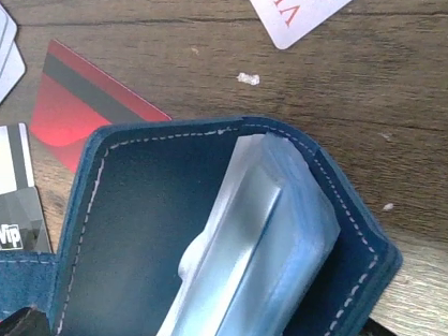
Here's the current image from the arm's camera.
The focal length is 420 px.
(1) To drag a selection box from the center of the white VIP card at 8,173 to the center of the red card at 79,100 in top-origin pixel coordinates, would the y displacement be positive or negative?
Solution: negative
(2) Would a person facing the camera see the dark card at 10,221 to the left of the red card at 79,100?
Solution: no
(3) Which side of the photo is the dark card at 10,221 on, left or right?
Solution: left
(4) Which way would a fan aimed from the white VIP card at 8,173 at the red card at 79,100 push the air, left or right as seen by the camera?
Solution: right
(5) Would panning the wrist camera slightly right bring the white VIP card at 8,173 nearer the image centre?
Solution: no
